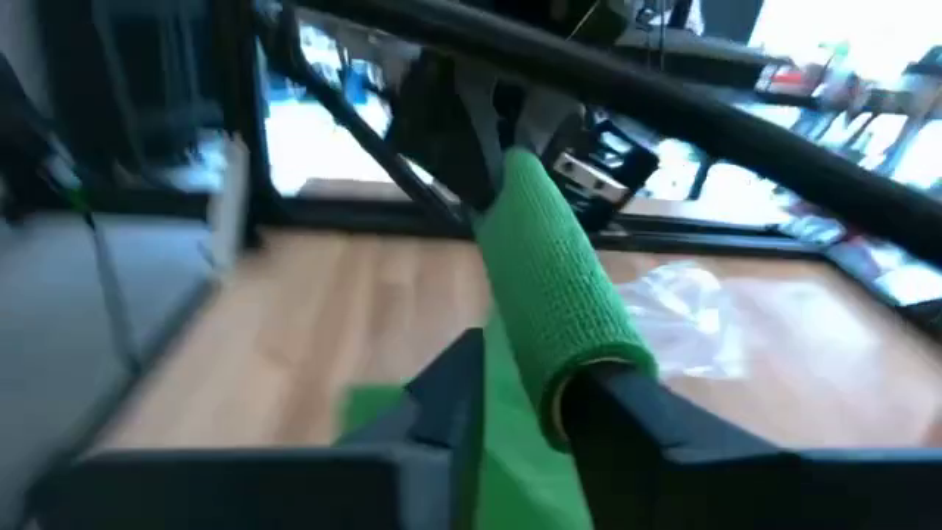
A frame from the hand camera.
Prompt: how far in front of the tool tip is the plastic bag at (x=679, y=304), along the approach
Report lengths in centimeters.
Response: 36.7

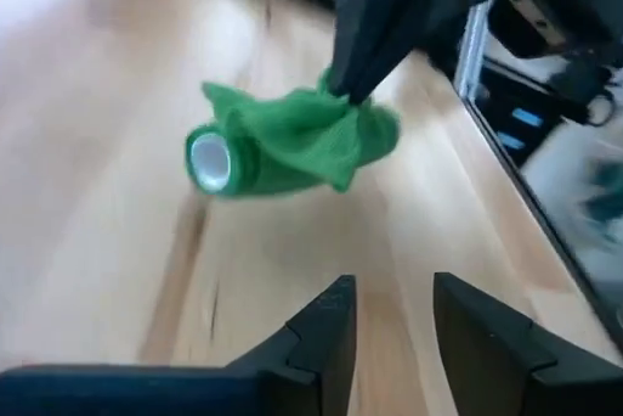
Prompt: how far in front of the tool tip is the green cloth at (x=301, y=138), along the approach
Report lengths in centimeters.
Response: 2.8

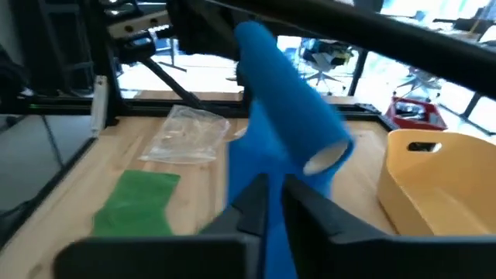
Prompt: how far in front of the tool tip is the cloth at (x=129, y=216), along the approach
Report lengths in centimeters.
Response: 20.9

